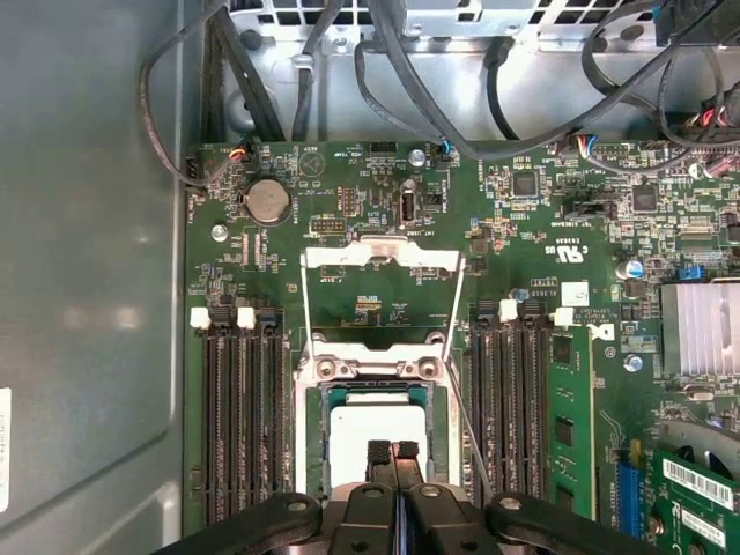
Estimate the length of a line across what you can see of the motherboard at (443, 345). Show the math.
Actual size: about 24.8 cm
Endpoints: (185, 341), (732, 351)
Size in pixels = sqrt((732 - 185)^2 + (351 - 341)^2) = 547 px
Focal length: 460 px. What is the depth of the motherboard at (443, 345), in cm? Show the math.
Depth = focal length * actual size / size in pixels = 460 * 24.8 / 547 = 20.9 cm
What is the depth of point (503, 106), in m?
0.23
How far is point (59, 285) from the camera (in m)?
0.13
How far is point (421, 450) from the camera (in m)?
0.20
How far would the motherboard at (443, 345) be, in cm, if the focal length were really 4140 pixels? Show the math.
Depth = focal length * actual size / size in pixels = 4140 * 24.8 / 547 = 187.7 cm
